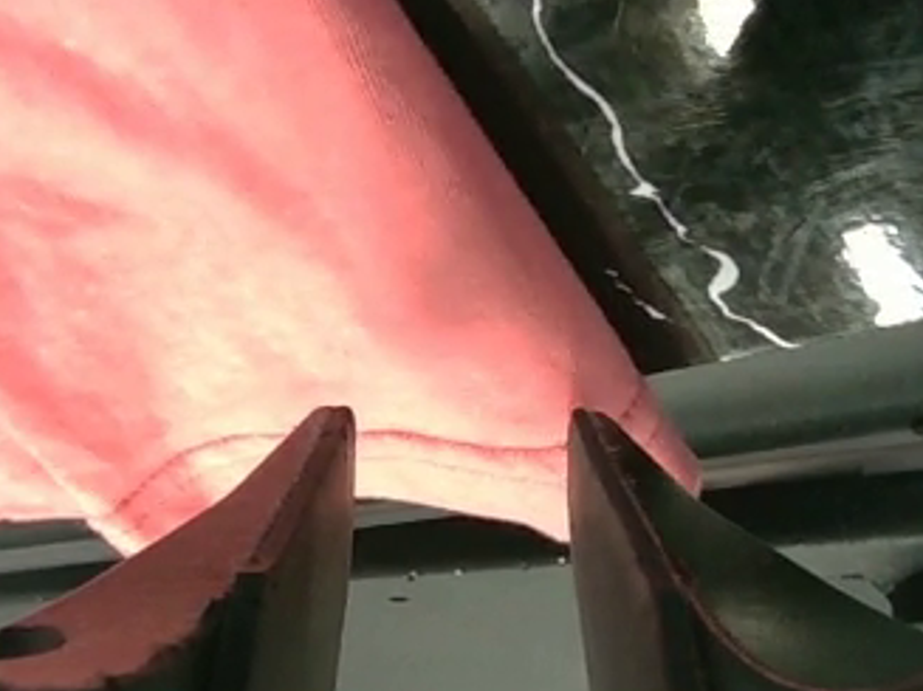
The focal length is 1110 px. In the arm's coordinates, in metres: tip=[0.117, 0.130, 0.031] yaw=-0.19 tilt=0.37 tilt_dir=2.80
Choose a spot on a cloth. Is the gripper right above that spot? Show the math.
Cloth: pixel (18, 156)
Where the gripper would land: (484, 383)
Offset right in the image ~ -0.075 m
Offset up in the image ~ 0.017 m
Image right, in the arm's axes = (cos(yaw), sin(yaw)) = (cos(-0.19), sin(-0.19)) = (0.982, -0.189)
Image up, in the arm's axes = (-sin(yaw), cos(yaw)) = (0.189, 0.982)
Move = offset right * image right + offset up * image up = -0.075 * (0.982, -0.189) + 0.017 * (0.189, 0.982) = (-0.070, 0.031) m
Target = tip + move = (0.117, 0.130) + (-0.070, 0.031) = (0.047, 0.161) m
Length of the move = sqrt((-0.070)**2 + 0.031**2) = 0.077 m
Lined up (within 0.02 m)? 0.077 >= 0.02, so no
